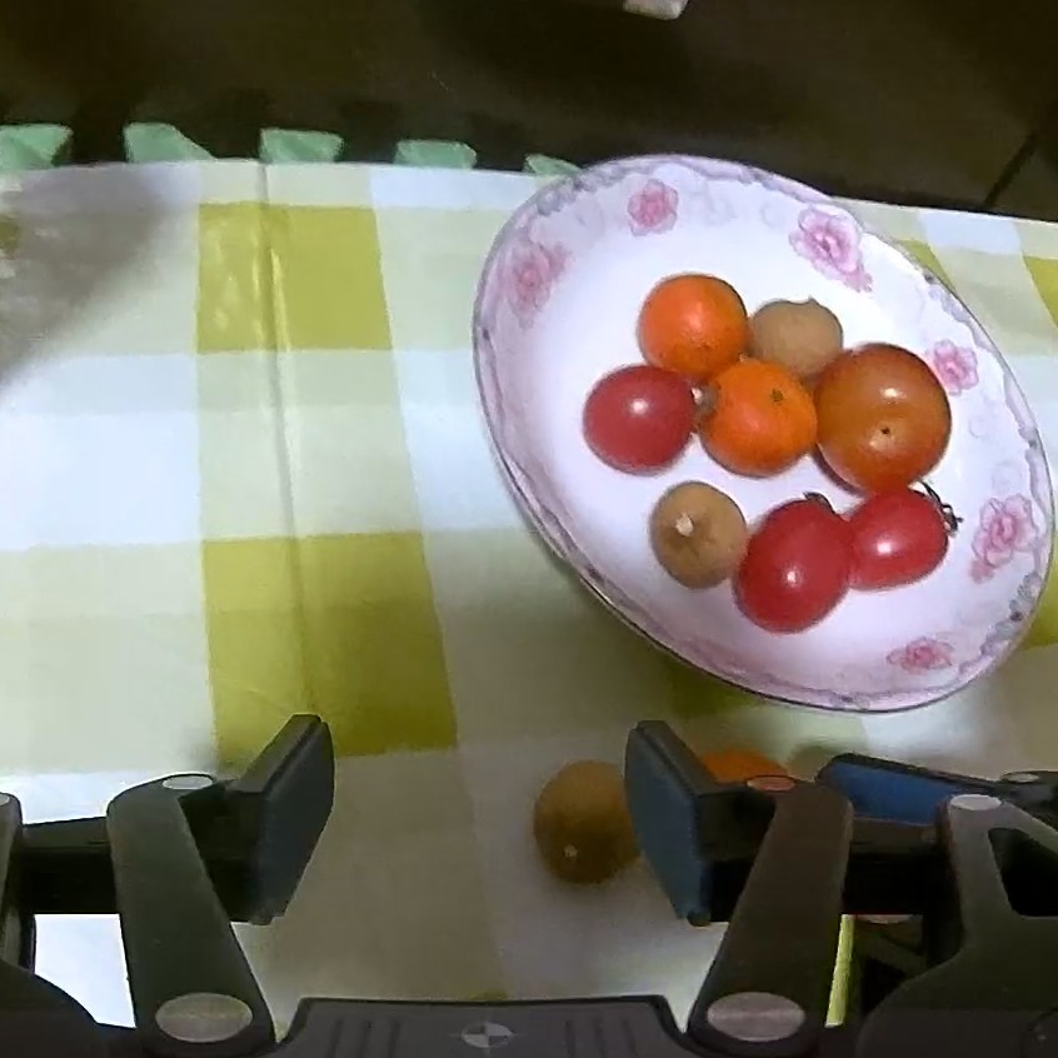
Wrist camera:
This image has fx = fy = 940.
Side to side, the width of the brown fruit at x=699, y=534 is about 24 mm.
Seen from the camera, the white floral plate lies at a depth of 262 mm.
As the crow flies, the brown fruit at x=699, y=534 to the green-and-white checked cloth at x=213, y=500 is 117 mm.
